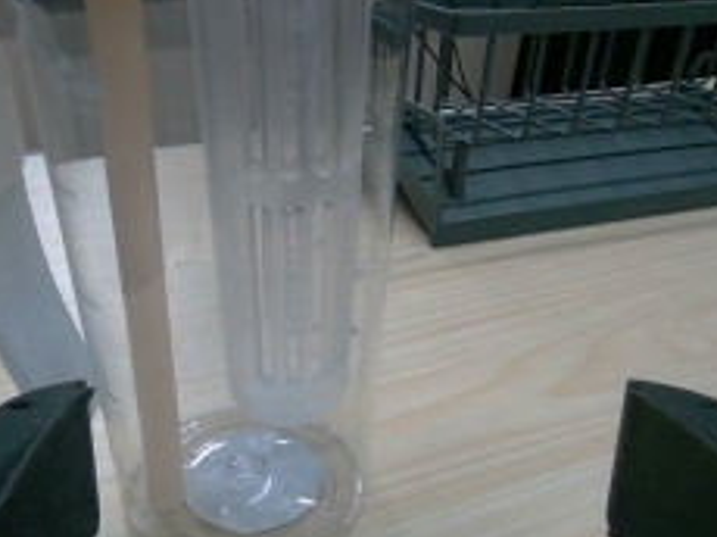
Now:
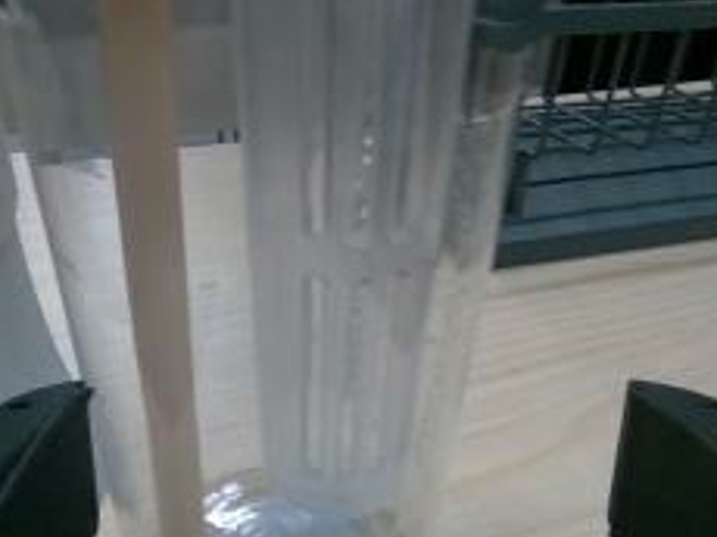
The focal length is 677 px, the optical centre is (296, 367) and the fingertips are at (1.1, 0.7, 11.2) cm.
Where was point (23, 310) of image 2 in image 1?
[32, 251]
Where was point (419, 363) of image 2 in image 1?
[346, 284]
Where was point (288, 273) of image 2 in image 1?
[237, 204]
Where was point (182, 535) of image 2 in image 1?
[162, 455]
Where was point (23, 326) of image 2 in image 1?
[32, 261]
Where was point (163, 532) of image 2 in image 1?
[146, 453]
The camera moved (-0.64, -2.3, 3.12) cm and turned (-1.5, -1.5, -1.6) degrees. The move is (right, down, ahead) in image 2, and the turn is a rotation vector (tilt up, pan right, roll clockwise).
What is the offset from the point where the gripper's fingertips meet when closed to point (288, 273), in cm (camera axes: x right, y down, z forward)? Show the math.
In image 1: (237, 204)
Lens distortion: small
Corrected for the turn = (237, 204) rotated by (1.5, 1.5, 1.6) degrees = (259, 184)
Disparity in y = 184 - 273 = -89 px
Pixels from centre = 184 - 367 = -183 px
Depth = (focal length * move down - pixels from centre * move ahead) / disparity = (677 * (-2.3) - (-183) * 3.12) / (-89) = (-1557.1 - (-570.96)) / (-89) = -986.14 / (-89) = 11.1 cm
Right of the camera = (x - centre x) * depth / focal length = (288 - 296) * 11.1 / 677 = -0.1 cm
Down from the camera = (y - centre y) * depth / focal length = (273 - 367) * 11.1 / 677 = -1.5 cm
Offset = (right, down, depth) - fingertips = (-0.1, -1.5, 11.1) - (1.1, 0.7, 11.2) = (-1.2, -2.2, -0.1) cm
Would closing now pinch that exact spot? no
